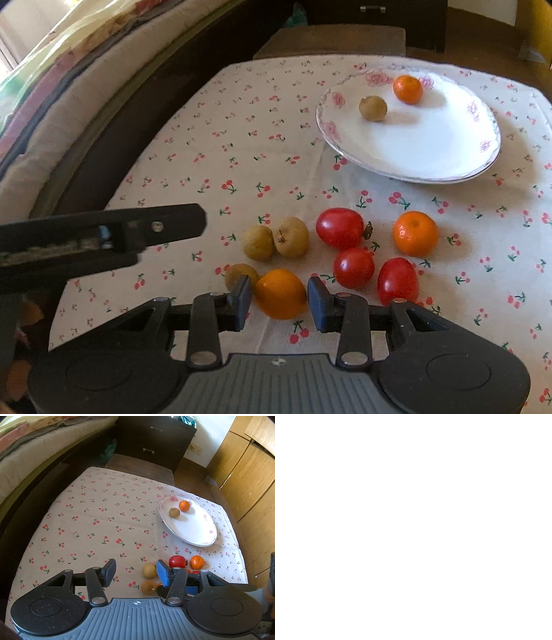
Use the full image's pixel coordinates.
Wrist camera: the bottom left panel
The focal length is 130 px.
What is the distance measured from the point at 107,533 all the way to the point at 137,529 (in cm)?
6.9

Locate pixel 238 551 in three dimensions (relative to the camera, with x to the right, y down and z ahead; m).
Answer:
(0.350, 0.065, 0.337)

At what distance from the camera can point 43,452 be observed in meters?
0.186

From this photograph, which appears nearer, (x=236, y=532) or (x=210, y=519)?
(x=210, y=519)

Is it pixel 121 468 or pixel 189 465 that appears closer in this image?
pixel 121 468

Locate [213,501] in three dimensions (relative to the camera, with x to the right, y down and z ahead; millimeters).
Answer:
(723, -292, 1034)

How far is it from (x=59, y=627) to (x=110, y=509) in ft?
0.927

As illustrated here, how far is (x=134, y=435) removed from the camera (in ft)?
2.507

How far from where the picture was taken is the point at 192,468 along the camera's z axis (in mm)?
1256

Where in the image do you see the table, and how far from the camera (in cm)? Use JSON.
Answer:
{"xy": [96, 522], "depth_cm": 26.7}

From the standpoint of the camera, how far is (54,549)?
7.95 inches

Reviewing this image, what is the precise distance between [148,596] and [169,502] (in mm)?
261

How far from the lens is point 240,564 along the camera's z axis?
1.006ft

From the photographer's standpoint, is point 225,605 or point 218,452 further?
point 218,452

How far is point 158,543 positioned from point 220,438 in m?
1.475

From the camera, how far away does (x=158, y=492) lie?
0.406 metres

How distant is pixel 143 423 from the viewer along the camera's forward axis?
0.680 m

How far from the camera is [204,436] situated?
941 millimetres
